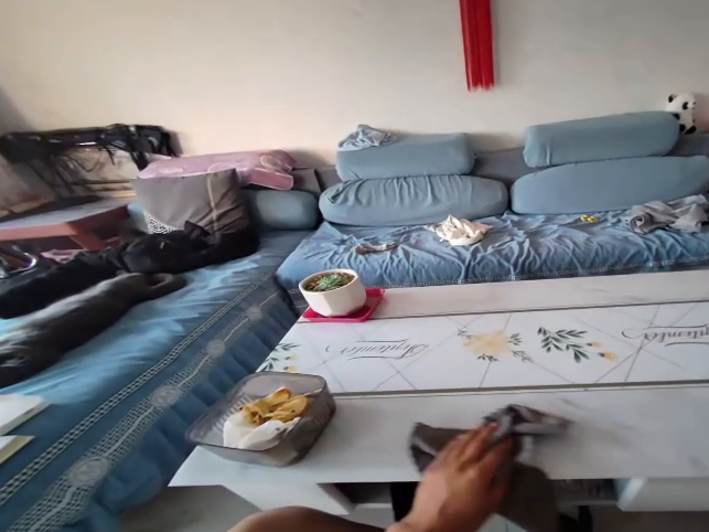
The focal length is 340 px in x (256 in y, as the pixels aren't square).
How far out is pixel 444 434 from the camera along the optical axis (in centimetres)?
44.7

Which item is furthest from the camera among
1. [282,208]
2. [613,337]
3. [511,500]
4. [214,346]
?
[282,208]

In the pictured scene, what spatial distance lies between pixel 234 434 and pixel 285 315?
0.86 m

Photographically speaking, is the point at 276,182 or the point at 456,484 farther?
the point at 276,182

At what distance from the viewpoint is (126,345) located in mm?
1101

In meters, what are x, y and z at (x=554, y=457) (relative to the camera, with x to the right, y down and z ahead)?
(0.243, 0.319, 0.353)

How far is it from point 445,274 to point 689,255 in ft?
2.77

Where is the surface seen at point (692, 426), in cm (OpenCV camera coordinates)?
(44.7, 28.7, 33.4)

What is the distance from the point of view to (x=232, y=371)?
113.0 cm

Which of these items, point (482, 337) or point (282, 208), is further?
point (282, 208)

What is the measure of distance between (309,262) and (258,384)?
79.7 centimetres

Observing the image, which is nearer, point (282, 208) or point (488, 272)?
point (488, 272)

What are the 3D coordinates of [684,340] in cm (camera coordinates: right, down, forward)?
(60.5, 18.1, 48.4)

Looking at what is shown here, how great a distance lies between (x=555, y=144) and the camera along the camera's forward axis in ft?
4.55

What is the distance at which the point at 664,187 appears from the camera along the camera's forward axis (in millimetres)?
1334

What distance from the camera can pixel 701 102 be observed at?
1230mm

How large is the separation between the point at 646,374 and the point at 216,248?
1617 millimetres

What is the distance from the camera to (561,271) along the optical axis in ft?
3.38

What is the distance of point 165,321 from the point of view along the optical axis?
1.18 meters

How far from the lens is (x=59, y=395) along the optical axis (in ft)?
3.02

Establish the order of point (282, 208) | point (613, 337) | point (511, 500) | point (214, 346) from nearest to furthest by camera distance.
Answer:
point (511, 500)
point (613, 337)
point (214, 346)
point (282, 208)

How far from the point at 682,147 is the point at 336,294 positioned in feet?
5.88

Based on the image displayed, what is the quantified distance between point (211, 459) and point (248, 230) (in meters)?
1.37
